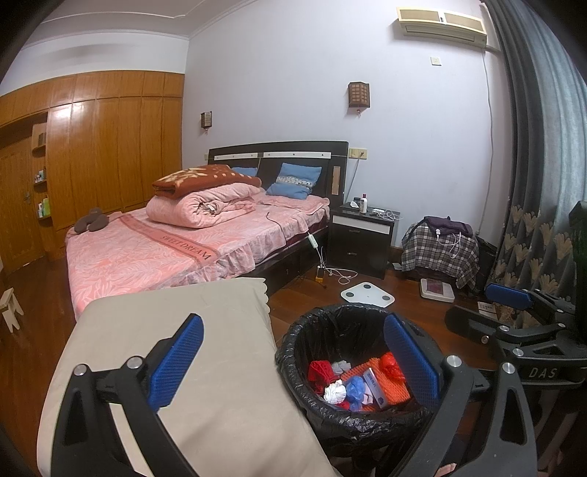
Measured from the camera, the trash bin @ (293, 352) is 0.4 m away.
The camera sees pixel (188, 130) at a depth of 2.9 m.
The estimated depth of pixel (327, 212) from the camera is 1.9 m.
